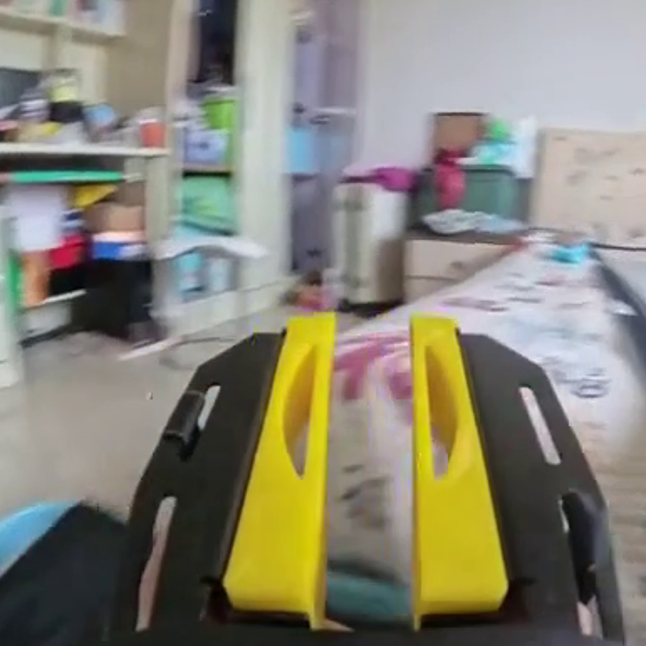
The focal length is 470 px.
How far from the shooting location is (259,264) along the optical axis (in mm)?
3682

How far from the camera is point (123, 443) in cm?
186.6

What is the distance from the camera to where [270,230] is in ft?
12.101

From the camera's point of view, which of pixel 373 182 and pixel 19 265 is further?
pixel 373 182

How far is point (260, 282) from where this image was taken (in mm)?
3728

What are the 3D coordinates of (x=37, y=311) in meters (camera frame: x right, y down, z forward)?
(-1.780, -0.063, 2.661)

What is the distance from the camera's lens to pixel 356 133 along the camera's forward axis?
3.695 metres

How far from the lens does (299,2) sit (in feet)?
11.160

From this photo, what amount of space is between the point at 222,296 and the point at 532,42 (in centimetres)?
295.1

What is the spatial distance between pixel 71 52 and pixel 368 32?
230.7 centimetres

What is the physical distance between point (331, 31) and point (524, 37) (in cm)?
163.9

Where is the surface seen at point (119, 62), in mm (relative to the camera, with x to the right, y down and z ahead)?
(-1410, -1729, 2759)

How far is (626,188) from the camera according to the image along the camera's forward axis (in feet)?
9.052

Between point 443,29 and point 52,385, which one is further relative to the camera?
point 443,29

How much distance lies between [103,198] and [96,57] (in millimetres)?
1016

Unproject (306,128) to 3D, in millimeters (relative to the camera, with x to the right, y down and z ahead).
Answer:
(-164, -1663, 3848)

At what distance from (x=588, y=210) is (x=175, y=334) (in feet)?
9.705

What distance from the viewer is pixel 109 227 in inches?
108.51

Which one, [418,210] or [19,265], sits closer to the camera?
[19,265]

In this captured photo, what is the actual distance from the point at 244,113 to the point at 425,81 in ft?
4.635

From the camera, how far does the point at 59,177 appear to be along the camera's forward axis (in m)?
2.464
